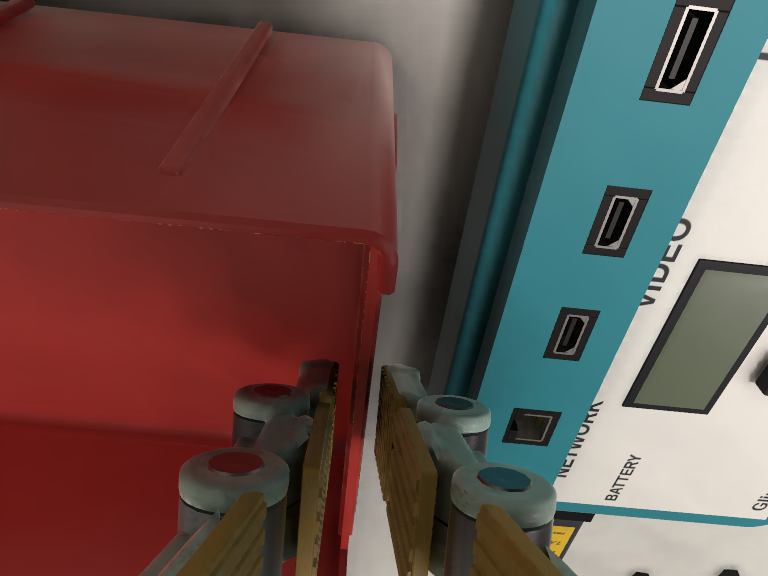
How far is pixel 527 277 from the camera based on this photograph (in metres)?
0.171

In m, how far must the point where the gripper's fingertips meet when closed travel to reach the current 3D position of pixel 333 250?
0.068

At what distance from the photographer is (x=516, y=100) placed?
0.511 ft

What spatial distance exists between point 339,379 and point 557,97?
0.163 metres

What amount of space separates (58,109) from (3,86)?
1.8 centimetres

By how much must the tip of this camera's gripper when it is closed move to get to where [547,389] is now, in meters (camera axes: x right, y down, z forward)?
(0.062, -0.012, 0.004)

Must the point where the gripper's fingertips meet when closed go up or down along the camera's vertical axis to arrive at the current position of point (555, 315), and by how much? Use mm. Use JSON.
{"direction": "up", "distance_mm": 37}

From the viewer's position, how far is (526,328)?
0.599ft

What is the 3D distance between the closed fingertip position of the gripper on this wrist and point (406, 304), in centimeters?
6.7

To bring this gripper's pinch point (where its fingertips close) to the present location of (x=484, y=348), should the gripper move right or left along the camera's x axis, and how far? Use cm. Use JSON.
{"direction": "right", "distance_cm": 4.1}

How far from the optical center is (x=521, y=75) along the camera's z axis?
0.500ft

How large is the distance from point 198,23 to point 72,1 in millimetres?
38

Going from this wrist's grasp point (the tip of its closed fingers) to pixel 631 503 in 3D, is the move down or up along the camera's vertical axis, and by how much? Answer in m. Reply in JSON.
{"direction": "down", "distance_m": 0.047}

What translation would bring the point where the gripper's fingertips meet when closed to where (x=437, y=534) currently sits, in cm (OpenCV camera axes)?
(2.1, 1.1, -5.5)

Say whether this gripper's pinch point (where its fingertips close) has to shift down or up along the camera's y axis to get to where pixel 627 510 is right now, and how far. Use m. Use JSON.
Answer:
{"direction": "down", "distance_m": 0.051}

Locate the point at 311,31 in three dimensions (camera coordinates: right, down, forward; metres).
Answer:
(-0.022, -0.077, 0.182)

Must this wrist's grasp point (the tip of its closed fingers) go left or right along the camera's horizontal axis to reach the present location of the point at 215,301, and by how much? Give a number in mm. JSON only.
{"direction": "left", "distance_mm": 59}

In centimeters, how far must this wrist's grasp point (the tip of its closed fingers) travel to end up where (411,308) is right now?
6.8

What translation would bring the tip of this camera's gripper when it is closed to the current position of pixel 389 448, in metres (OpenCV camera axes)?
(0.010, 0.002, -0.017)

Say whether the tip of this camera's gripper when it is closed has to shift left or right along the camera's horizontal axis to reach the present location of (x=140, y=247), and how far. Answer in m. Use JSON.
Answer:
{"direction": "left", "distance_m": 0.083}
